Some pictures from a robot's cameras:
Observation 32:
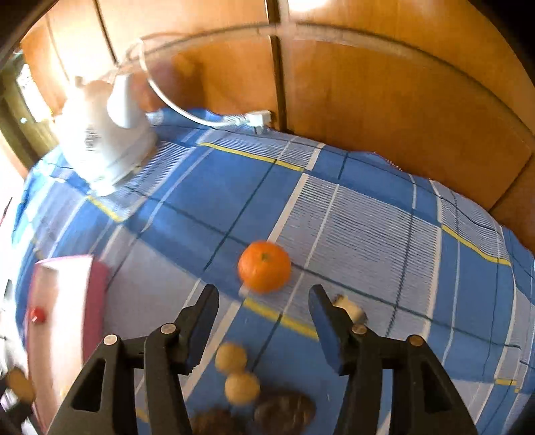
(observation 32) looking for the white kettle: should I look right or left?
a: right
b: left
b
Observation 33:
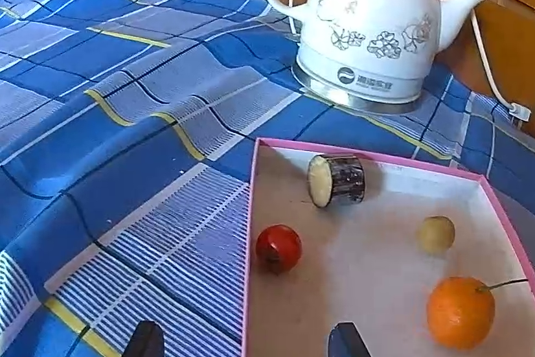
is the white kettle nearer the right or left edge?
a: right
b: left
a
